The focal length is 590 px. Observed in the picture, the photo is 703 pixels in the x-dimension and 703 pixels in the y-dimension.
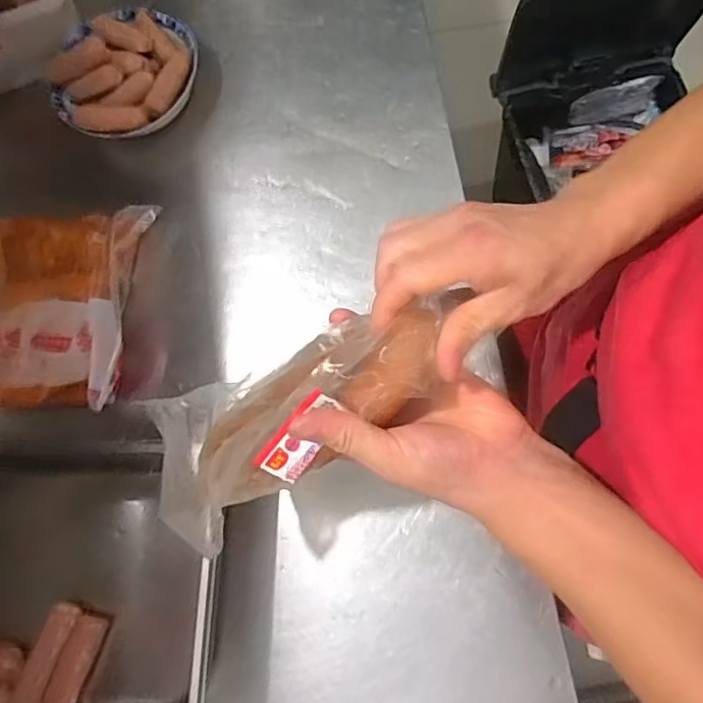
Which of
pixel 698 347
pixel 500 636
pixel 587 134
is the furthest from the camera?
pixel 587 134

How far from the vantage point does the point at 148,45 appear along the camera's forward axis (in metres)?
0.69

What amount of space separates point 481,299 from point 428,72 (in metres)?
0.49

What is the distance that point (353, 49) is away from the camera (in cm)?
72.3

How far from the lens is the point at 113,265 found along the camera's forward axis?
651mm

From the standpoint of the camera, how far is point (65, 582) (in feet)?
2.23

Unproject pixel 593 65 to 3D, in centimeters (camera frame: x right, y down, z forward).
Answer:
(49.0, -58.2, 106.7)

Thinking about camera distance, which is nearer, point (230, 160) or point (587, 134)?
point (230, 160)

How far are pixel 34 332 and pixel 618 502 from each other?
1.844 ft

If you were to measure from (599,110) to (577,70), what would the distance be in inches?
3.92

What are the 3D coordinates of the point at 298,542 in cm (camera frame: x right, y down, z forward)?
(-4.7, 18.0, 61.9)

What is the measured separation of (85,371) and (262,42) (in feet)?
1.51

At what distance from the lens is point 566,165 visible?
108.5 cm

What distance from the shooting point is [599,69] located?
3.527 feet

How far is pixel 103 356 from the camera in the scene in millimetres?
617

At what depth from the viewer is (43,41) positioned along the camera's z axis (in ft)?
2.28

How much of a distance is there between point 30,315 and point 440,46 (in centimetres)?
134.5

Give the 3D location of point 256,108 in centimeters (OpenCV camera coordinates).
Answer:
(-11.7, -31.2, 72.3)

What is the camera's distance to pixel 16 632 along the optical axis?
0.64 m

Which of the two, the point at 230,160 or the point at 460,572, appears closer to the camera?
the point at 460,572

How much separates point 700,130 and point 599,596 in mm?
279

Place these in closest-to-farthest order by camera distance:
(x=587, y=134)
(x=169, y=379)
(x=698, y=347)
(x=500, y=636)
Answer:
1. (x=698, y=347)
2. (x=500, y=636)
3. (x=169, y=379)
4. (x=587, y=134)
